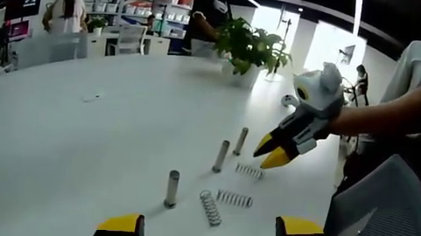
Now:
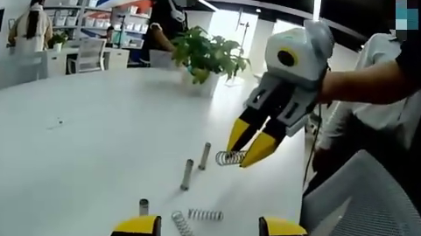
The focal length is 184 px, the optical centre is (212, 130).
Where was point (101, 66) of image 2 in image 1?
[141, 52]
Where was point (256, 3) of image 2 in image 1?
[298, 1]
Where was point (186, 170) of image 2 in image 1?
[221, 151]
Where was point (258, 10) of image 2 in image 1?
[300, 9]
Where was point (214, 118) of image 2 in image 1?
[252, 109]
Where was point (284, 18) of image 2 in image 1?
[327, 20]
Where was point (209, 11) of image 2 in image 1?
[251, 7]
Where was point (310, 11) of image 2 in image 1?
[352, 15]
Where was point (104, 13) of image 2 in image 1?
[145, 2]
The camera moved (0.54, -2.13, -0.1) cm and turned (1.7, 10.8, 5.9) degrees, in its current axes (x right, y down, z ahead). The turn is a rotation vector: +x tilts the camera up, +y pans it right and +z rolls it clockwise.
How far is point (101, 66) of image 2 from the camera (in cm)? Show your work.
Same point in image 1: (141, 52)
Lens distortion: too large to triangulate
Depth by eye ≈ 246.3 cm
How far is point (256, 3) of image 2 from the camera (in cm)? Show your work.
Same point in image 1: (298, 1)
Lens distortion: too large to triangulate
Depth by eye ≈ 412.9 cm
